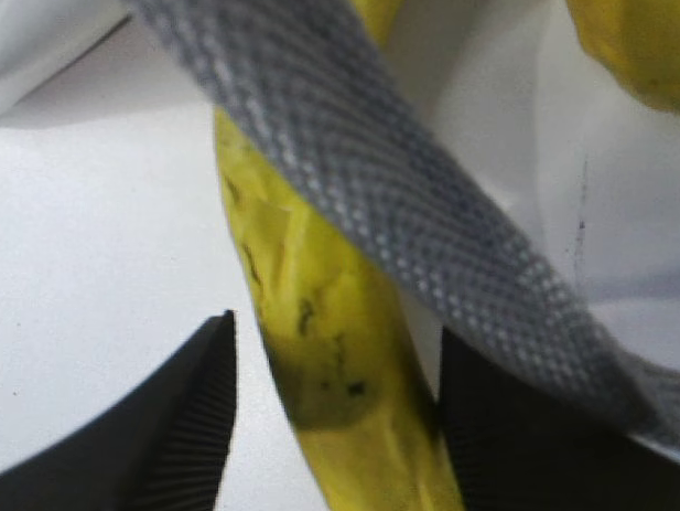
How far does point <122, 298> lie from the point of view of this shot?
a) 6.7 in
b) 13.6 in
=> a) 6.7 in
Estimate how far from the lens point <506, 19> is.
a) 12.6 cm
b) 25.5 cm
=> a) 12.6 cm
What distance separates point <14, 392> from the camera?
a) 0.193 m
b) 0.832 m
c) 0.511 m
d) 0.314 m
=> a) 0.193 m
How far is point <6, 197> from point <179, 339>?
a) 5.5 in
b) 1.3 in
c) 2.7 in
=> c) 2.7 in
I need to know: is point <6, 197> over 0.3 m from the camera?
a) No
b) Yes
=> a) No
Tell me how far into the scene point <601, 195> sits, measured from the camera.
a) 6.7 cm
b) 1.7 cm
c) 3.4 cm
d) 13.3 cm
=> d) 13.3 cm
